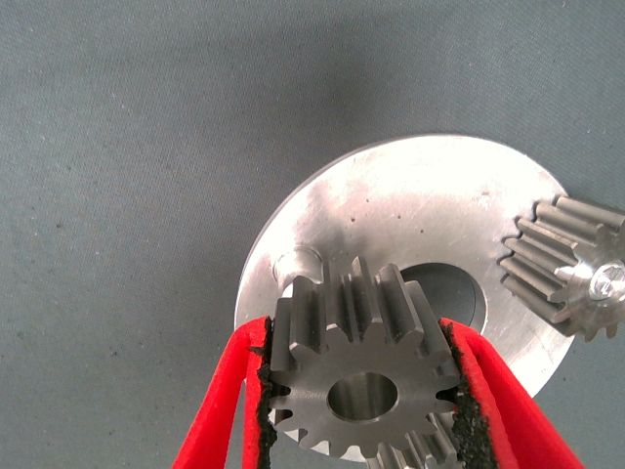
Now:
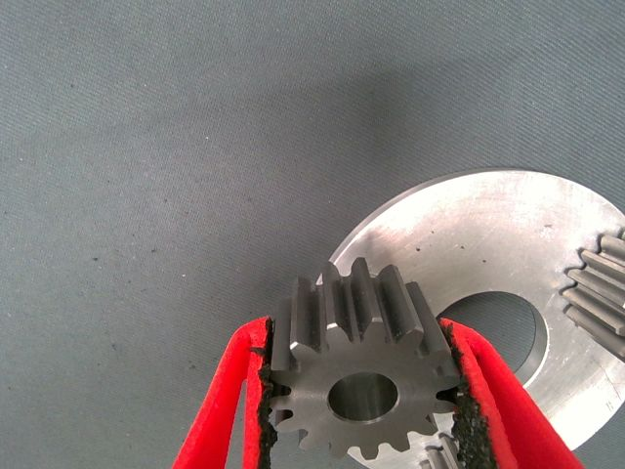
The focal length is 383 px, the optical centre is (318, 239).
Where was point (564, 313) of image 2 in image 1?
[502, 282]
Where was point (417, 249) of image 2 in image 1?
[352, 219]
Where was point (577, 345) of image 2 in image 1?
[514, 314]
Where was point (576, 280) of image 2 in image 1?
[513, 250]
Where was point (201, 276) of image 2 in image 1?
[117, 253]
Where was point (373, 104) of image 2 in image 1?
[301, 60]
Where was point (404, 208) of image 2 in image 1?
[337, 175]
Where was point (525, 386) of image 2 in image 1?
hidden
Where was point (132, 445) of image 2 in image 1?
[50, 442]
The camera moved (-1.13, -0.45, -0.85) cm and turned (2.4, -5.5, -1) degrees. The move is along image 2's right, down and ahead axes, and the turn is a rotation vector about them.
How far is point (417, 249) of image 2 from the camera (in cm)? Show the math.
Match in image 1: (352, 219)
Lens distortion: small
Corrected for the turn = (352, 219) rotated by (-2.4, 5.5, 1) degrees = (390, 236)
Disparity in x = 390 - 417 = -27 px
Pixels from centre = 390 - 318 = 72 px
Depth = (focal length * move right - pixels from centre * move ahead) / disparity = (383 * (-1.13) - 72 * (-0.85)) / (-27) = (-432.79 - (-61.2)) / (-27) = -371.59 / (-27) = 13.8 cm
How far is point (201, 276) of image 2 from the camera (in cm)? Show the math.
Match in image 1: (117, 253)
Lens distortion: small
Corrected for the turn = (117, 253) rotated by (-2.4, 5.5, 1) degrees = (161, 265)
Disparity in x = 161 - 201 = -40 px
Pixels from centre = 161 - 318 = -157 px
Depth = (focal length * move right - pixels from centre * move ahead) / disparity = (383 * (-1.13) - (-157) * (-0.85)) / (-40) = (-432.79 - 133.45) / (-40) = -566.24 / (-40) = 14.2 cm
